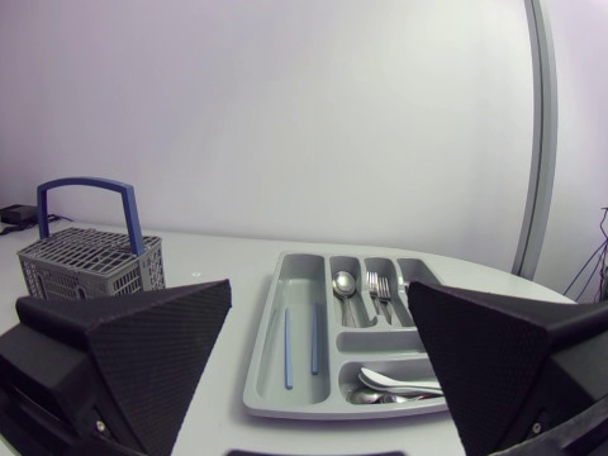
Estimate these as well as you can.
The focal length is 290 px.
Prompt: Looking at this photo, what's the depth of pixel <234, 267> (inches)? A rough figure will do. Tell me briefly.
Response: Roughly 24 in from the viewpoint.

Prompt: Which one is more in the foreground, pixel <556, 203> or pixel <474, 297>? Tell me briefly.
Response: Pixel <474, 297> is closer.

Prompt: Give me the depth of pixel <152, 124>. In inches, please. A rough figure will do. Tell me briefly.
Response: Maybe 30 in.

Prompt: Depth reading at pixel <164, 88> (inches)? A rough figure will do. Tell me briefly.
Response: 28 in or so.

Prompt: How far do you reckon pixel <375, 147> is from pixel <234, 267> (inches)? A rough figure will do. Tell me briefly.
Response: 19 in

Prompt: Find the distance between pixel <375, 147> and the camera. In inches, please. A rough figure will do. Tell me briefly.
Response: I'd say 30 in.

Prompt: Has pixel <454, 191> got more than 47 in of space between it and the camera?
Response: no

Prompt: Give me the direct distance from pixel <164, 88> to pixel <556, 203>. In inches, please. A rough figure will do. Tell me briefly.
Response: Around 55 in.

